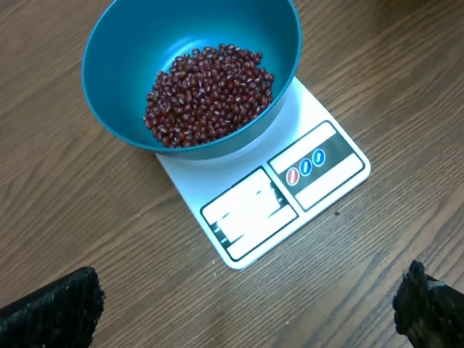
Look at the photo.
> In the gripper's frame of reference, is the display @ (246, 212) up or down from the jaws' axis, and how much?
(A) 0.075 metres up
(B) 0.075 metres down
(B) 0.075 metres down
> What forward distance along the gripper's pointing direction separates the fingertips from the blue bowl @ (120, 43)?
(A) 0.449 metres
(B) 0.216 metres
(B) 0.216 metres
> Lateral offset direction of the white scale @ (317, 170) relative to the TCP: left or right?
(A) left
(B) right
(B) right
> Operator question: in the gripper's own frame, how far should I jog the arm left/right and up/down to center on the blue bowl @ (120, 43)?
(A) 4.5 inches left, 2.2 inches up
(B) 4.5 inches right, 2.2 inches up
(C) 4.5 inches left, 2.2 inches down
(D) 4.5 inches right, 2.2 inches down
(A) 4.5 inches left, 2.2 inches up
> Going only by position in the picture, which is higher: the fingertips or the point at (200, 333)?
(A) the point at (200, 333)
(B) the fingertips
(B) the fingertips
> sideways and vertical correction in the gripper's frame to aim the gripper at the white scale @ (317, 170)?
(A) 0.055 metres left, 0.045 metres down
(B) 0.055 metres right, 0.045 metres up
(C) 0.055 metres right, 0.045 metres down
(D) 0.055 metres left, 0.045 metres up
(C) 0.055 metres right, 0.045 metres down
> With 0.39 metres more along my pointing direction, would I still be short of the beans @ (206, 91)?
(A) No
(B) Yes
(A) No
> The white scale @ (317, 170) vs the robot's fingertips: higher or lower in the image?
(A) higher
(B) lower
(A) higher
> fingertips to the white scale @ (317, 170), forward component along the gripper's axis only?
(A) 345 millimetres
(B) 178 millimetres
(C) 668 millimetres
(B) 178 millimetres
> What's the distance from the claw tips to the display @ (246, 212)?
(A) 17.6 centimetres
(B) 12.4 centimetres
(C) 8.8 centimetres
(A) 17.6 centimetres
